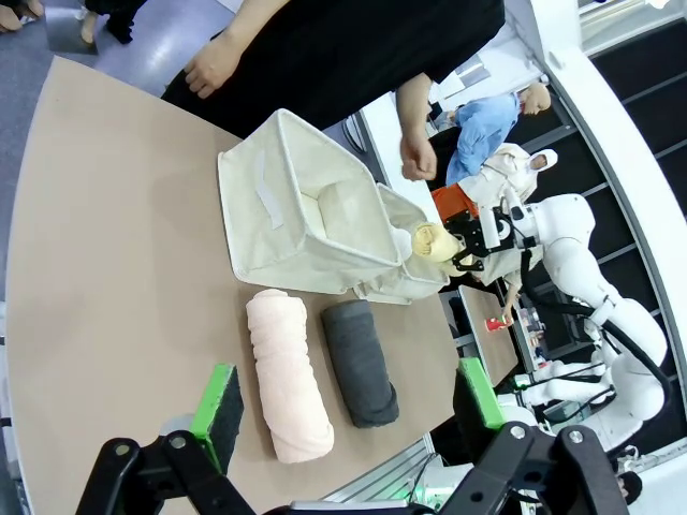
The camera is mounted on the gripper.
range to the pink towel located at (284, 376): 436 millimeters.
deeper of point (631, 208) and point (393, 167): Point (631, 208).
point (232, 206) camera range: 542 millimeters.
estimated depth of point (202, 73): 547 millimeters.
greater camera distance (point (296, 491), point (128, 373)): Point (296, 491).
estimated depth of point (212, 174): 553 millimeters.
